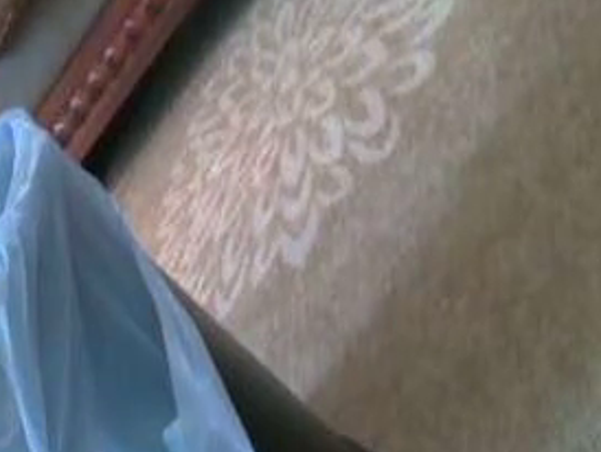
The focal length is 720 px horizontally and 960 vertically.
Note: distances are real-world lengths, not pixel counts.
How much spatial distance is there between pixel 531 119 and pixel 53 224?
0.338m

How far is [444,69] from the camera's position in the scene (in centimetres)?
60.0

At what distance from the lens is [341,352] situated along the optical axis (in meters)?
0.533

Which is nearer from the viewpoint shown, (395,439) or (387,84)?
(395,439)

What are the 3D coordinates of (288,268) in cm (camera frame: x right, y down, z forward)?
(-1.3, 2.8, 63.1)

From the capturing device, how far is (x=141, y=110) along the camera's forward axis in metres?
1.160

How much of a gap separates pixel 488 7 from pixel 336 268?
18.9 cm

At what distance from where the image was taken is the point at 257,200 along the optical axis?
0.736 m

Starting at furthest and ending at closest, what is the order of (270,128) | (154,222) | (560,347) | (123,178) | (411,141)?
(123,178) → (154,222) → (270,128) → (411,141) → (560,347)

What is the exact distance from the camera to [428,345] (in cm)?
47.5

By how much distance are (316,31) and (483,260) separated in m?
0.387

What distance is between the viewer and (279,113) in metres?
0.783

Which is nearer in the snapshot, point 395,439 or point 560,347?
point 560,347

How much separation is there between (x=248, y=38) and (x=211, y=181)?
0.613 feet

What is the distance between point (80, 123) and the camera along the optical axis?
3.180ft

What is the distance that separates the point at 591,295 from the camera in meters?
0.409

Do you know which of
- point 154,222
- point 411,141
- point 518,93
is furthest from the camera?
point 154,222

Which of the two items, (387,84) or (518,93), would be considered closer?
(518,93)

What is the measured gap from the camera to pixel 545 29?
533 mm

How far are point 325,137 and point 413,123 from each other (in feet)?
0.372

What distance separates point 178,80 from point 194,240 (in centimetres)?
34.3

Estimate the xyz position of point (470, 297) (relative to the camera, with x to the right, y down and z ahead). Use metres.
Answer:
(0.101, 0.034, 0.467)

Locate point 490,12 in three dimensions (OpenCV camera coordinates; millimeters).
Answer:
(140, -121, 588)
